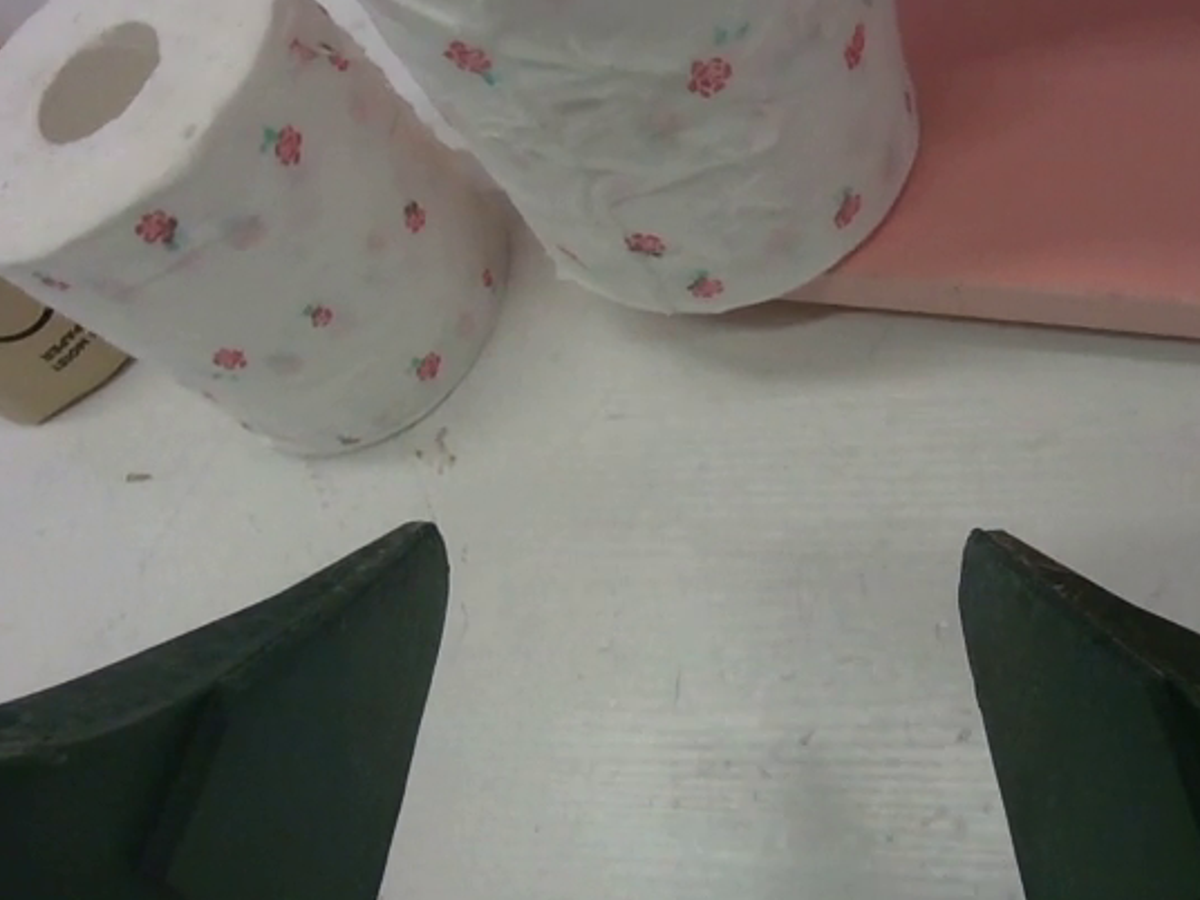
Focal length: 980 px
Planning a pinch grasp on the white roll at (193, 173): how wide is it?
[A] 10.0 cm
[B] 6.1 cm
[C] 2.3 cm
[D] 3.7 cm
A
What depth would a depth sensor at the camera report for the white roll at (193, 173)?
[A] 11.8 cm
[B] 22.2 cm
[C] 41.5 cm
B
